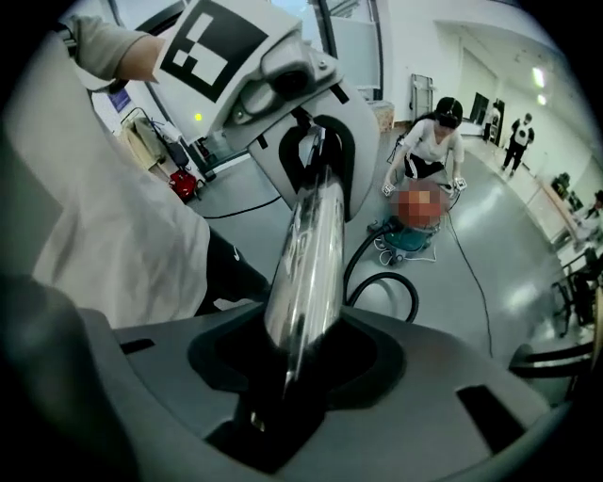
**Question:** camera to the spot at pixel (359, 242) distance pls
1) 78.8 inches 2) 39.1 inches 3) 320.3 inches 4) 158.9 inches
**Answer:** 2

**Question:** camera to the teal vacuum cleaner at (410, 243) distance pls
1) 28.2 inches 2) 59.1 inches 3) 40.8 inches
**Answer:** 1

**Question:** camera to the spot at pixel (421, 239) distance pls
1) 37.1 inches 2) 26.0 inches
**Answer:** 2

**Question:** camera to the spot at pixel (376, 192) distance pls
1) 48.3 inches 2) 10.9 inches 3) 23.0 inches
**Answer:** 1

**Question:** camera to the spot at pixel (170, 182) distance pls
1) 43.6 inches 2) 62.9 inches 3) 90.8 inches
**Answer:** 2

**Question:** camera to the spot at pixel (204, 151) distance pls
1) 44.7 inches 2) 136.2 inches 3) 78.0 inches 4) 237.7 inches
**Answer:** 3

